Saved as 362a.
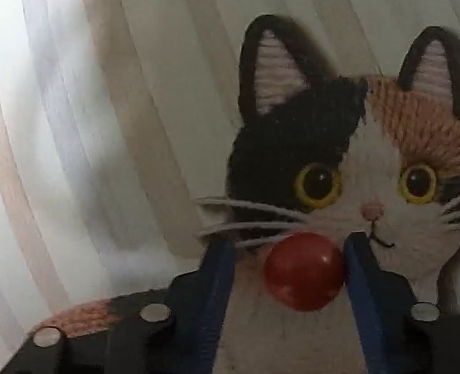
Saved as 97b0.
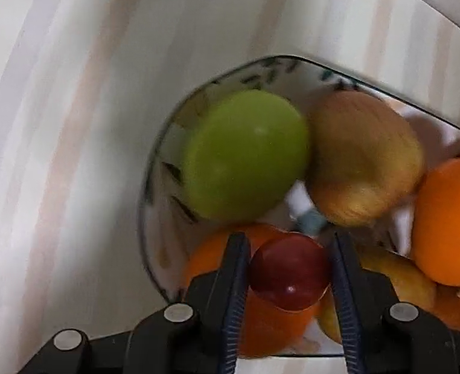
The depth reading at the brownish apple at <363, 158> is 160 mm.
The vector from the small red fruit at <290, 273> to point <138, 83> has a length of 132 mm.
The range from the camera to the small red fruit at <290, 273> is 113 mm.
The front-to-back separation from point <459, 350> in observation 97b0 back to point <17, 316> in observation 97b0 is 112 mm.
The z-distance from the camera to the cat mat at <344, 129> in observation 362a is 148 mm.
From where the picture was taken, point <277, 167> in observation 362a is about 151 mm away.
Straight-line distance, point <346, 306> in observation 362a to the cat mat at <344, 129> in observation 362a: 79 mm.
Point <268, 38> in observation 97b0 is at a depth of 209 mm.
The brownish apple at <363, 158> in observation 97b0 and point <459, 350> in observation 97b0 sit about 108 mm from each other.
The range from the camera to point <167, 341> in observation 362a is 80 mm.
